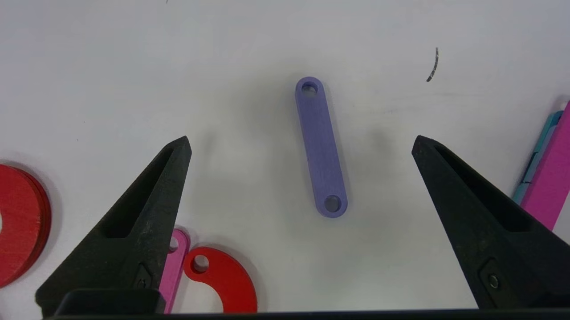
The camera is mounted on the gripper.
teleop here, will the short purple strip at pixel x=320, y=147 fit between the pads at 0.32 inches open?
no

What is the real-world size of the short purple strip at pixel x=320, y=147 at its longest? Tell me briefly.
About 3.4 inches, I think.

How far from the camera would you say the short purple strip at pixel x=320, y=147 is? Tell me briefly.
It's roughly 6.8 inches from the lens.

